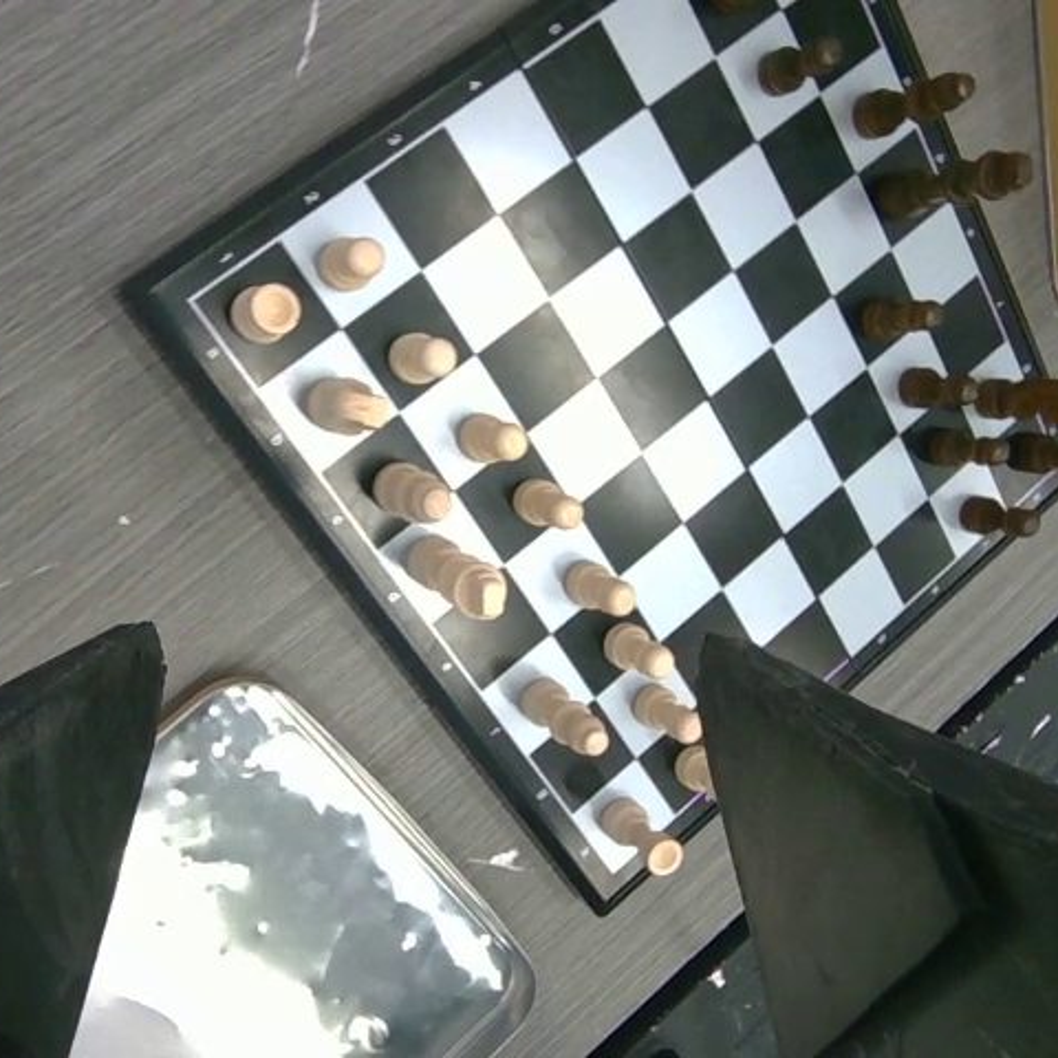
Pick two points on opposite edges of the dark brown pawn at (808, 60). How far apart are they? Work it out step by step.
Real span: about 2.9 cm
Endpoints: (758, 81), (840, 48)
Apparent span = sqrt((840 - 758)^2 + (81 - 48)^2) = 88 px
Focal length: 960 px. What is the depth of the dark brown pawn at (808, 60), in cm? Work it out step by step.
Distance from the camera = focal length * real span / apparent span = 960 * 2.9 / 88 = 31.6 cm
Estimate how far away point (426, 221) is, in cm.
29.7
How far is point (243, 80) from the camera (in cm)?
28.7
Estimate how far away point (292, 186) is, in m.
0.283
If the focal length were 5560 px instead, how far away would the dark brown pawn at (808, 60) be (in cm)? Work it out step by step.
Distance from the camera = focal length * real span / apparent span = 5560 * 2.9 / 88 = 183.2 cm
